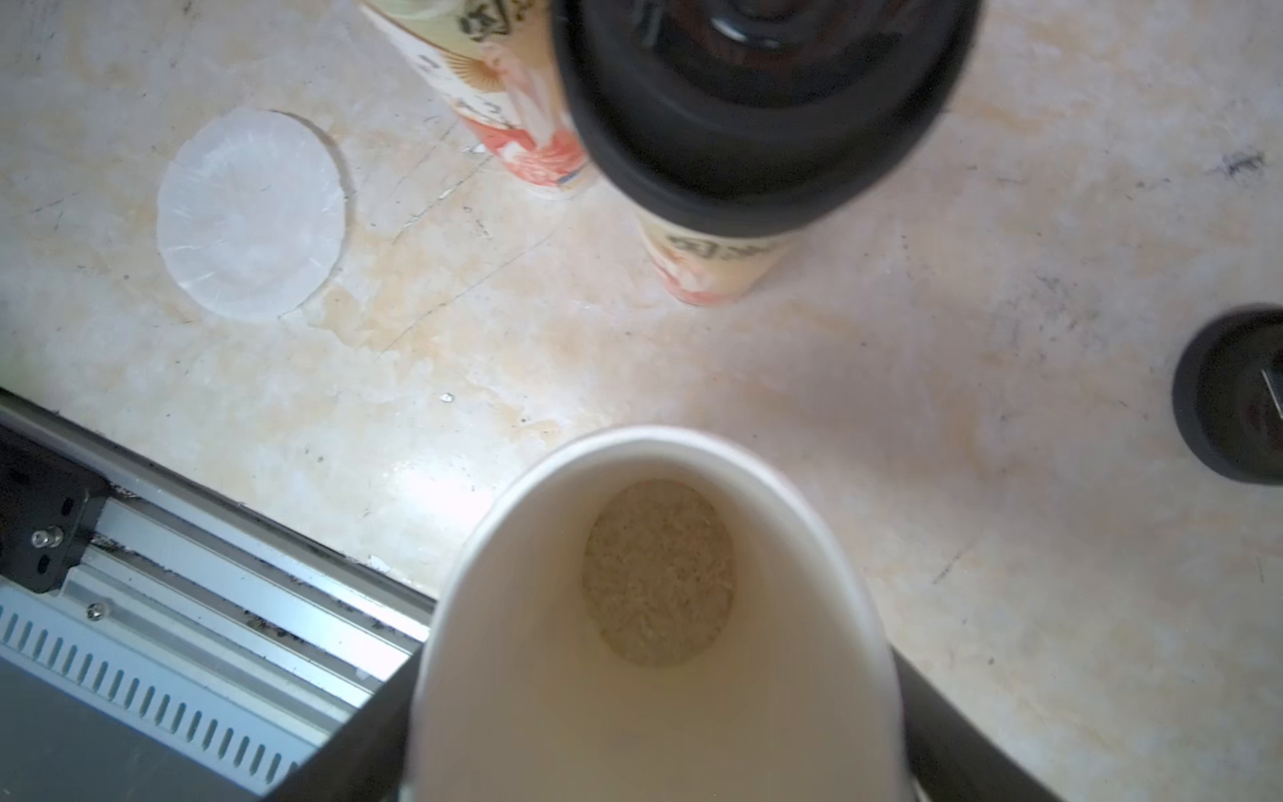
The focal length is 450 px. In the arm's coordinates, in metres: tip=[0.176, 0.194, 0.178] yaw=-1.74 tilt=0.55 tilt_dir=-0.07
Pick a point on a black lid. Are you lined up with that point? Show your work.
Black lid: at (746, 109)
Spot straight below the gripper: (665, 512)
Gap right in the image ~ 0.018 m
Gap up in the image ~ 0.097 m
Image right, in the arm's axes = (cos(yaw), sin(yaw)) = (cos(-1.74), sin(-1.74)) = (-0.168, -0.986)
Image up, in the arm's axes = (-sin(yaw), cos(yaw)) = (0.986, -0.168)
Move = gap right * image right + gap up * image up = 0.018 * (-0.168, -0.986) + 0.097 * (0.986, -0.168) = (0.093, -0.034) m
Goal = tip + move = (0.176, 0.194) + (0.093, -0.034) = (0.269, 0.160) m
Length of the move = sqrt(0.093**2 + (-0.034)**2) = 0.099 m
Lined up (within 0.02 m)? 0.099 >= 0.02, so no
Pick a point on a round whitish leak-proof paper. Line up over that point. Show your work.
Round whitish leak-proof paper: at (251, 190)
Spot straight below the gripper: (665, 512)
Gap right in the image ~ -0.258 m
Gap up in the image ~ 0.179 m
Image right, in the arm's axes = (cos(yaw), sin(yaw)) = (cos(-1.74), sin(-1.74)) = (-0.168, -0.986)
Image up, in the arm's axes = (-sin(yaw), cos(yaw)) = (0.986, -0.168)
Move = gap right * image right + gap up * image up = -0.258 * (-0.168, -0.986) + 0.179 * (0.986, -0.168) = (0.220, 0.224) m
Goal = tip + move = (0.176, 0.194) + (0.220, 0.224) = (0.396, 0.418) m
Length of the move = sqrt(0.220**2 + 0.224**2) = 0.314 m
Lined up to begin with (within 0.02 m)? 0.314 >= 0.02, so no
